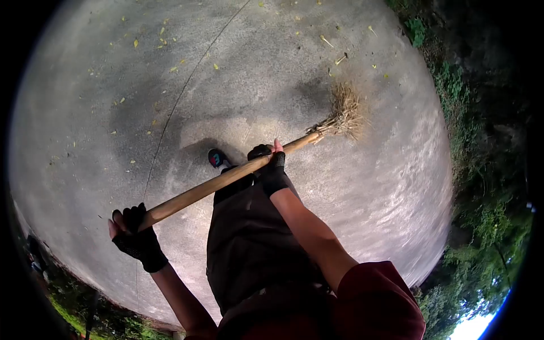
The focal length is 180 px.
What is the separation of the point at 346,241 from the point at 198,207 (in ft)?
5.869

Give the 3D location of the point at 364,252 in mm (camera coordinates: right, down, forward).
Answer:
(1402, 1303, 2166)

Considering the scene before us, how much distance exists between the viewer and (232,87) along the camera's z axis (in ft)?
3.259

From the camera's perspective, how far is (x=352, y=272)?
0.224 metres

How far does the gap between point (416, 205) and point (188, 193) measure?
11.104 ft

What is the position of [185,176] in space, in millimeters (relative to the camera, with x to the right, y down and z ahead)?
(-608, 67, 1108)

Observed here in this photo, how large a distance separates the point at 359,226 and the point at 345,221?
30.2 centimetres

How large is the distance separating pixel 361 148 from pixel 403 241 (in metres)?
2.774

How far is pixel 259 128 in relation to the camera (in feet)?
3.705

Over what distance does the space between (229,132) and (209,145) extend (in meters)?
0.156

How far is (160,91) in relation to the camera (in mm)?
869

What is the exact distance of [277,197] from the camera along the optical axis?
0.437 metres

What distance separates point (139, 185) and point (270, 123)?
41.89 inches

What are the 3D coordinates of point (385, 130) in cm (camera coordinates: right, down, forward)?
(110.4, -36.4, 142.8)

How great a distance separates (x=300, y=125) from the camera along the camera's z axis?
119.0 centimetres

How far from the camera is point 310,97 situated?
1141 millimetres

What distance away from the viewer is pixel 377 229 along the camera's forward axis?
1.989 meters

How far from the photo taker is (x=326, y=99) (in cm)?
117.8

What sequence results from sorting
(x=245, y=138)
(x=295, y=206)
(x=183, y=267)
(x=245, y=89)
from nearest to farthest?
(x=295, y=206) < (x=245, y=89) < (x=245, y=138) < (x=183, y=267)

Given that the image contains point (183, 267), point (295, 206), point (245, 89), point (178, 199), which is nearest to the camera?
point (178, 199)

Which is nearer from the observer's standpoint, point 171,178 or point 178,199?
point 178,199

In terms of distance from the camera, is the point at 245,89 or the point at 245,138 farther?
the point at 245,138

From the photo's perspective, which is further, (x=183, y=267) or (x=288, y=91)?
(x=183, y=267)
